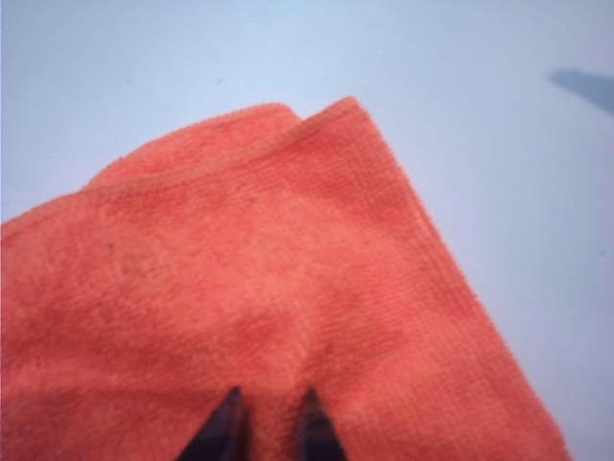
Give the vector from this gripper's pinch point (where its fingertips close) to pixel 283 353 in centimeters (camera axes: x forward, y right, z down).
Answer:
(2.2, 0.1, -0.5)

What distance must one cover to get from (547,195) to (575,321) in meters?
0.047

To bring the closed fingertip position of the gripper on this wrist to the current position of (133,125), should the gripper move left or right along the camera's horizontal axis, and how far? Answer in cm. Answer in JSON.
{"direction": "left", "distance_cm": 5.4}

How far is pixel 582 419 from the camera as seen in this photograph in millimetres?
129

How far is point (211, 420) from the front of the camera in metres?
0.083

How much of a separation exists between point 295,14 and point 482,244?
0.398 feet

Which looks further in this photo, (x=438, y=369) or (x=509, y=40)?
(x=509, y=40)

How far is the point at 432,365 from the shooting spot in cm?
12.2

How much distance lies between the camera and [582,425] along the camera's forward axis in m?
0.128

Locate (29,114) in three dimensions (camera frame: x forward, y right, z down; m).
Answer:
(0.150, -0.098, -0.040)

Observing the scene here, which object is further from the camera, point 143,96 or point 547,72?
point 547,72

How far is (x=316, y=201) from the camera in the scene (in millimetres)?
140

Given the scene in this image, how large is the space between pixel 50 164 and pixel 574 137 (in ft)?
0.634

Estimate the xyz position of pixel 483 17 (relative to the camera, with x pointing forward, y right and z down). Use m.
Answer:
(0.198, 0.076, -0.097)

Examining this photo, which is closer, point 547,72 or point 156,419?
point 156,419

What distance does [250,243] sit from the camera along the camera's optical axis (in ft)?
0.429

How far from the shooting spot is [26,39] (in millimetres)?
163

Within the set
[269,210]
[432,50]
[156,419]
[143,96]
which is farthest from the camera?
[432,50]

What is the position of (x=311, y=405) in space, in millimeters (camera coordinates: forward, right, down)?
(88, -1, 35)

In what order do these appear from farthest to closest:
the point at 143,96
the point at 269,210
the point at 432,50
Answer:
the point at 432,50, the point at 143,96, the point at 269,210

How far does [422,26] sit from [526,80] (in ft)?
0.163

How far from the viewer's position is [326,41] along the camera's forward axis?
181 millimetres

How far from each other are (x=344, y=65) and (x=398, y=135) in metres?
0.038

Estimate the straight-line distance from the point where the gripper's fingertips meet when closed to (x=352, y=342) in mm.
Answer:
35

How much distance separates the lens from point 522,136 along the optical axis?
17.2 centimetres
